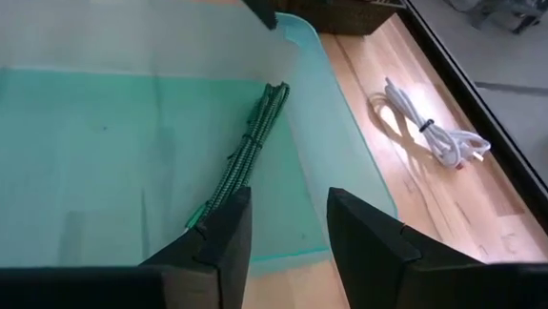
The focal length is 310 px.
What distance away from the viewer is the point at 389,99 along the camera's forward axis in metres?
0.343

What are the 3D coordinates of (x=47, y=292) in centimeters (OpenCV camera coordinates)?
(-2.5, 1.5, 3.3)

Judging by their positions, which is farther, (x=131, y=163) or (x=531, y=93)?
(x=531, y=93)

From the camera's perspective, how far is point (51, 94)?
0.718 feet

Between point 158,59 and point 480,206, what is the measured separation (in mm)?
319

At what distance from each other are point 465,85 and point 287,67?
0.783 ft

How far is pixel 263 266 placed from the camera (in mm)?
202

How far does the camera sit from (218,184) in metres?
0.216

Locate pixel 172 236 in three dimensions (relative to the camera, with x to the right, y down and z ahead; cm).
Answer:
(-6.3, 5.2, 19.4)

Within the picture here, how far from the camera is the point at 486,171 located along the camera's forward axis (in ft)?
1.078

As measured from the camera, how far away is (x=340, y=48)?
14.55 inches

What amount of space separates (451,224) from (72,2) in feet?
1.102

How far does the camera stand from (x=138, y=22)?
219mm

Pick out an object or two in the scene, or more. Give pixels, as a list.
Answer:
- white coiled cable (432,132)

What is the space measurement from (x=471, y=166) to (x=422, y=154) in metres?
0.060

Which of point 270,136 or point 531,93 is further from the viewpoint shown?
point 531,93

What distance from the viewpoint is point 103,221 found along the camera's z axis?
186 mm
